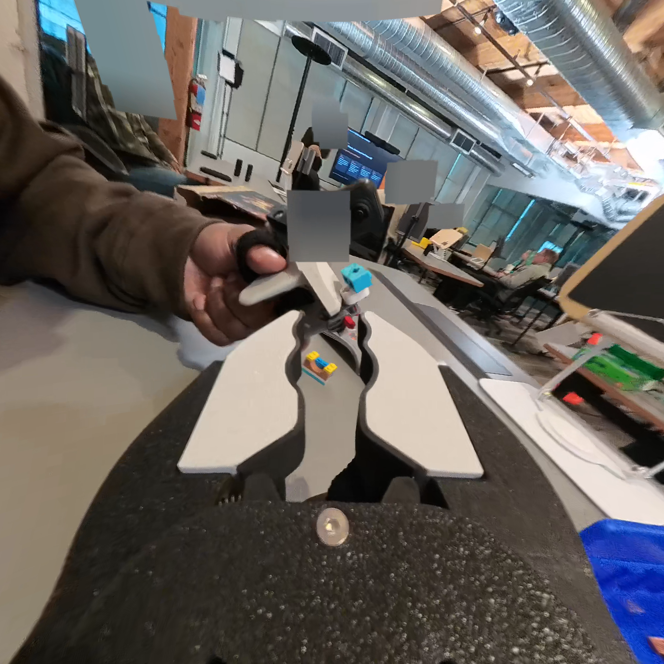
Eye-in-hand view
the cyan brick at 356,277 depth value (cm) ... 14.0
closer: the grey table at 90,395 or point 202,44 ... grey table at 90,395
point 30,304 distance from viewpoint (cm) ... 24.0
